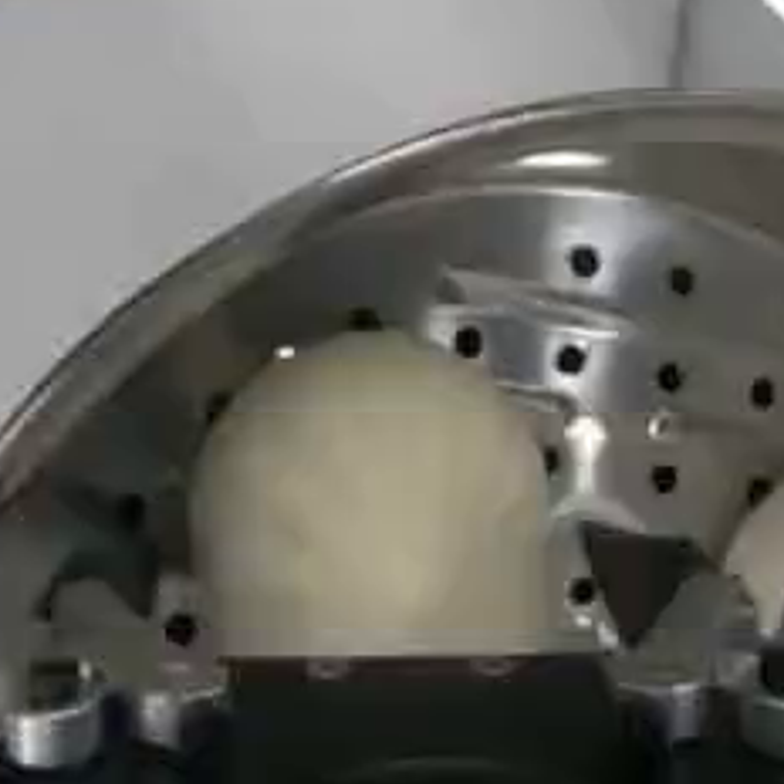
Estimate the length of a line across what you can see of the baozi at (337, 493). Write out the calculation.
Actual span ≈ 6.6 cm
Endpoints: (194, 493), (545, 493)
Span in pixels = 545 − 194 = 351 px
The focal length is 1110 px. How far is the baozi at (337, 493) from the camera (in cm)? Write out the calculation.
Depth = focal length × actual span / span in pixels = 1110 × 6.6 / 351 = 20.9 cm
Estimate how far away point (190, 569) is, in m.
0.228
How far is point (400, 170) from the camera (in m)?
0.170
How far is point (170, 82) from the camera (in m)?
0.389
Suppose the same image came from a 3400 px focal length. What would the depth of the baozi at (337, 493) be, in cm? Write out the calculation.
Depth = focal length × actual span / span in pixels = 3400 × 6.6 / 351 = 63.9 cm
